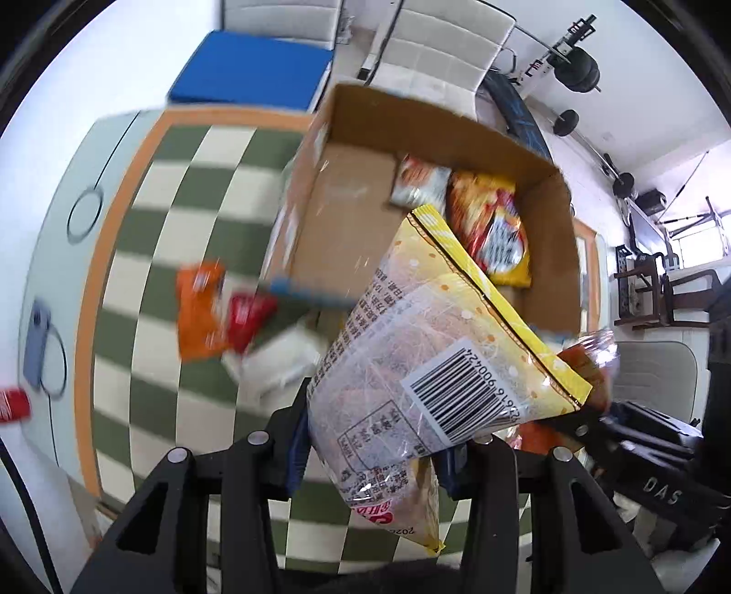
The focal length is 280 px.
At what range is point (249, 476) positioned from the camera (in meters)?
0.06

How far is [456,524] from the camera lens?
33.6 cm

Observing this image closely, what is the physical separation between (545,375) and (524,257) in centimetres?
36.7

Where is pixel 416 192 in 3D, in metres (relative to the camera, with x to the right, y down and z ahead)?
(0.068, -0.158, 0.353)

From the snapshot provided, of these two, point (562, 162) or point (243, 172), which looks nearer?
point (243, 172)

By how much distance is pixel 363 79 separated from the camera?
130.1 cm

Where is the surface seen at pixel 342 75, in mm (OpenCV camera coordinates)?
(-147, -1461, 1291)

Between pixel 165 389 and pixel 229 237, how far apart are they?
8.30 inches

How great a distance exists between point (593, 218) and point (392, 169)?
2280mm

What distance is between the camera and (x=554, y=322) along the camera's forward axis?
32.0cm

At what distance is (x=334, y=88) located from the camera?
24.3cm

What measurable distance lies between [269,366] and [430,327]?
0.27 metres

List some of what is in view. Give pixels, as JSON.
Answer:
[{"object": "red packet", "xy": [589, 370]}, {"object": "yellow-edged clear snack bag", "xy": [433, 365]}]

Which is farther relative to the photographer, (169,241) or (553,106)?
(553,106)

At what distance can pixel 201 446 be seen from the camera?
0.912 feet

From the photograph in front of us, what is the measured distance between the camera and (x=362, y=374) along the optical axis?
0.266 ft

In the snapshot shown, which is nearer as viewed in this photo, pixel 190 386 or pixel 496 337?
pixel 496 337

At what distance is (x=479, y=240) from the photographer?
1.110ft
